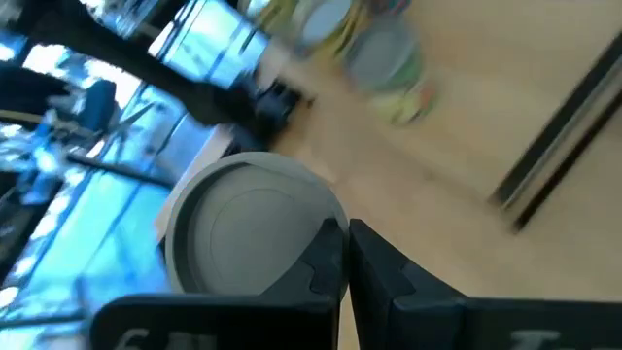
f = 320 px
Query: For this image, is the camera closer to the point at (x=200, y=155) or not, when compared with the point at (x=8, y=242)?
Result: Yes.
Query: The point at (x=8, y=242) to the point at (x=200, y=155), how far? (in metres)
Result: 1.486 m.
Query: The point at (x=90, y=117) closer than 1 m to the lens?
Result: No.
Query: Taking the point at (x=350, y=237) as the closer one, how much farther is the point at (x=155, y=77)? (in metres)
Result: 0.367 m.
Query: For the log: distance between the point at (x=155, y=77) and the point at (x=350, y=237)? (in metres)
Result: 0.470 m.
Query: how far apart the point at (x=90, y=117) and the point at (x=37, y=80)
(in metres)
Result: 0.352 m.
